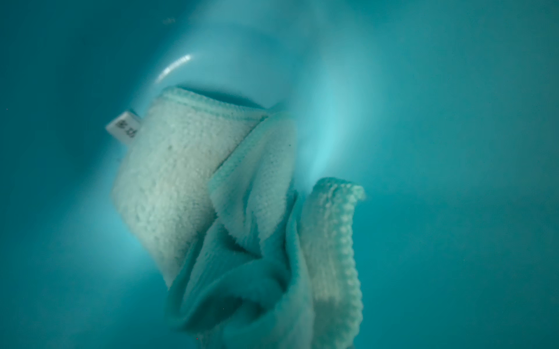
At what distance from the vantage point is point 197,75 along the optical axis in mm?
91
